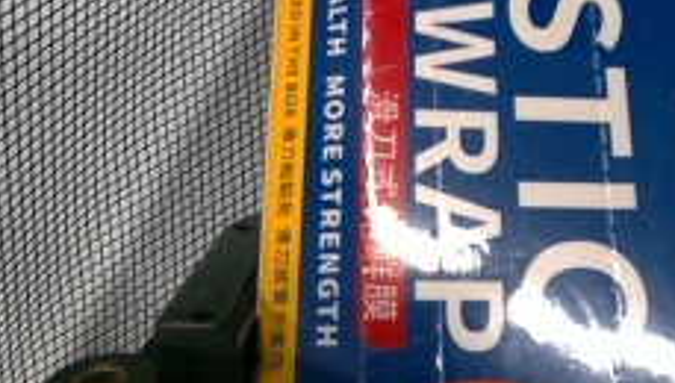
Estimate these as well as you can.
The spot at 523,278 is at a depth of 7cm.
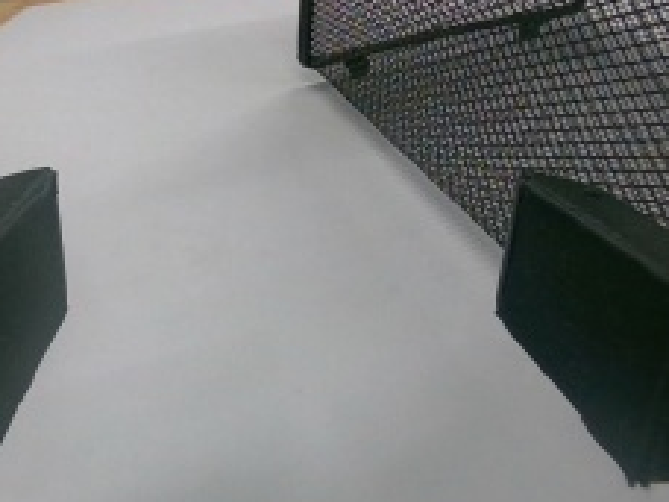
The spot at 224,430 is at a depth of 17cm.
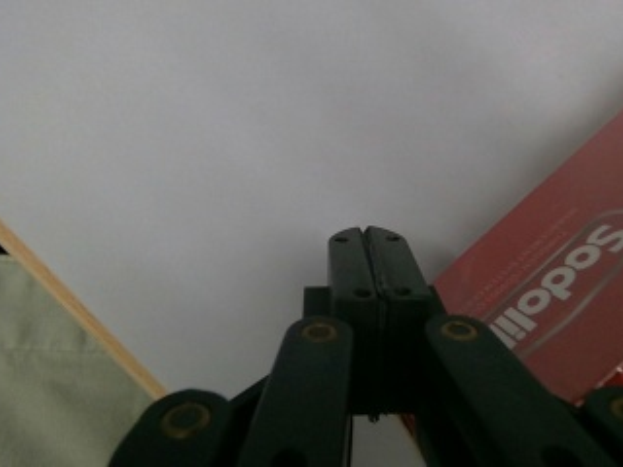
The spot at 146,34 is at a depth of 15cm.
